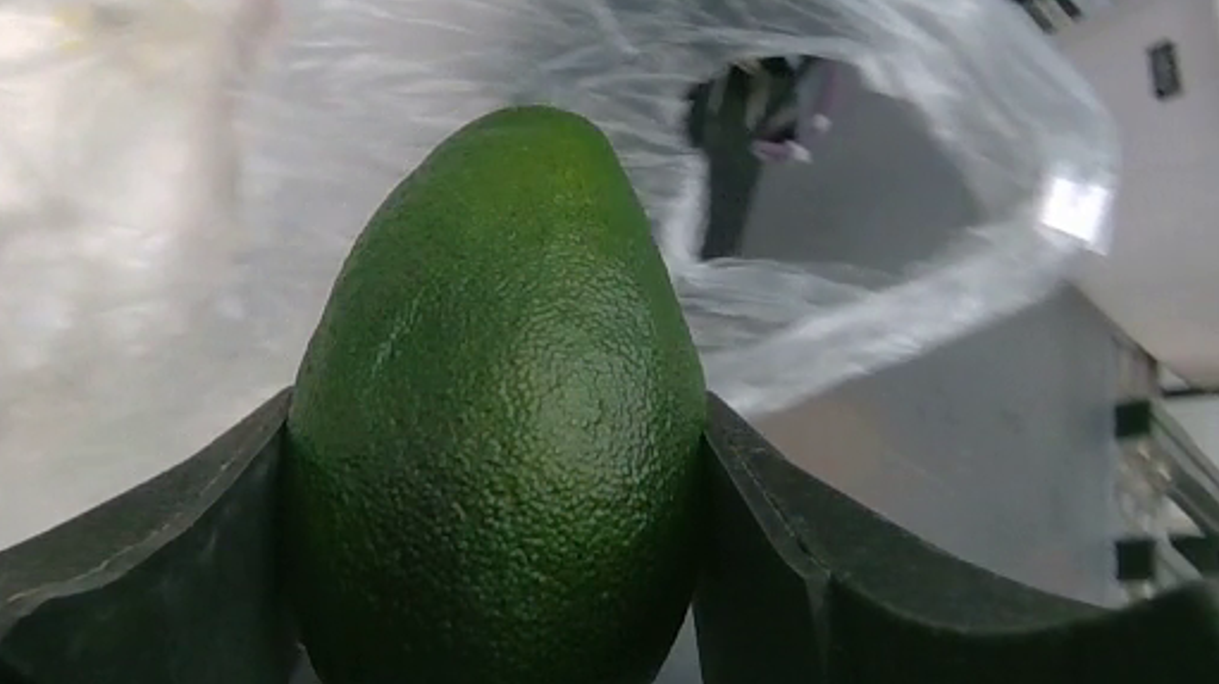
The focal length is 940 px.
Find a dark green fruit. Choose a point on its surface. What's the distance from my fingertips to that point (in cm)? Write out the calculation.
Where the fingertips would meet: pixel (503, 412), depth ≈ 14.9 cm
Dark green fruit: pixel (504, 425), depth ≈ 10.8 cm
Ahead = object depth - fingertip depth = 10.8 - 14.9 = -4.1 cm
Right of the fingertips ≈ 0.2 cm
Down from the fingertips ≈ -0.4 cm
Straight-line distance = √(ahead² + right² + down²) = √((-4.1)² + 0.2² + (-0.4)²) = 4.1 cm
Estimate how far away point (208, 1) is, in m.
0.331
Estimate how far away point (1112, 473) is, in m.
0.660
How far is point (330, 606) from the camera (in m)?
0.110
